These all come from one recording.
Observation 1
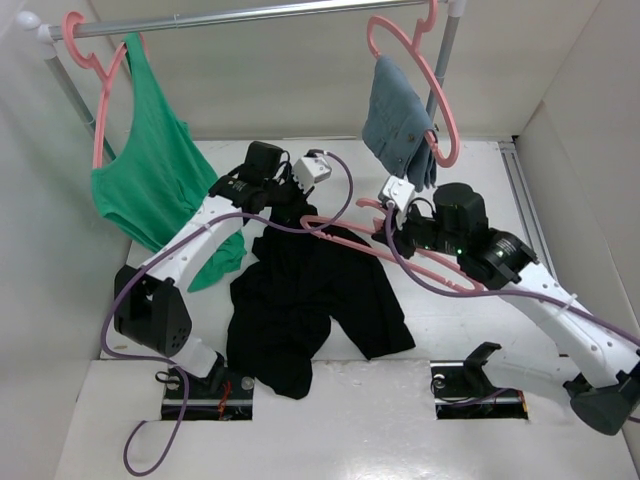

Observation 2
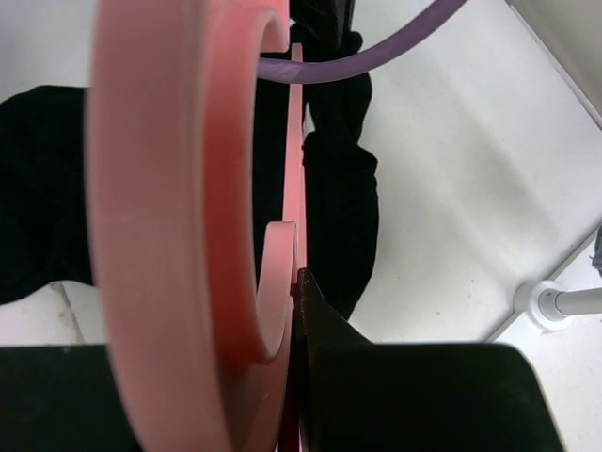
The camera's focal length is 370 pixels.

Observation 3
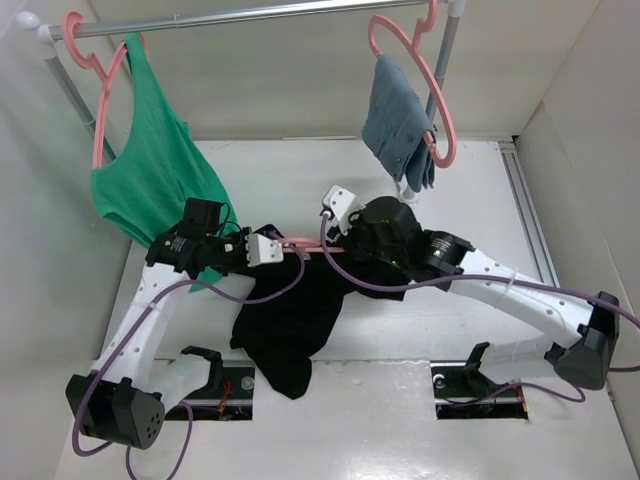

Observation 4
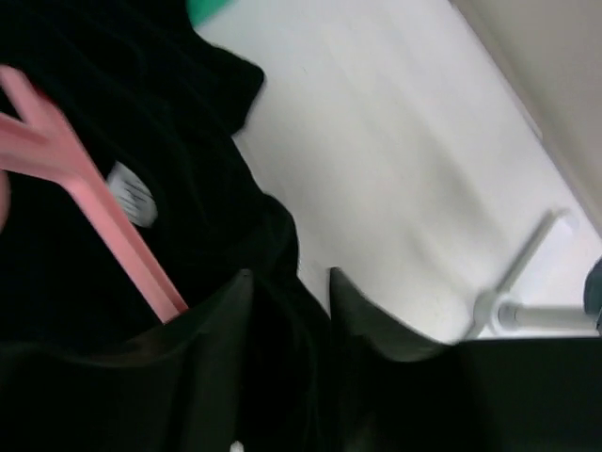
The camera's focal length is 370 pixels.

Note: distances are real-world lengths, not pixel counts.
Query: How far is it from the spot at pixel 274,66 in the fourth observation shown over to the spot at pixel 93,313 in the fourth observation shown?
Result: 32.2 cm.
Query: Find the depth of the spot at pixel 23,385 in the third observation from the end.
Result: 3.2 cm.
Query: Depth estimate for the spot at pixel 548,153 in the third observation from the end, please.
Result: 48.9 cm.
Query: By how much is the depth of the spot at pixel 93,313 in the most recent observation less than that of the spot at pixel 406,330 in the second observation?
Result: 9.1 cm.
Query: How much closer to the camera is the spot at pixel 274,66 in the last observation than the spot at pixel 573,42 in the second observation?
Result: 8.8 cm.
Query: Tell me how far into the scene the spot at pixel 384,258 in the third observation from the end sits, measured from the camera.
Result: 43.0 cm.
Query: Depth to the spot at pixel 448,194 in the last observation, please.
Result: 47.1 cm.
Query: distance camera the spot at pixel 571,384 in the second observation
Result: 41.6 cm.
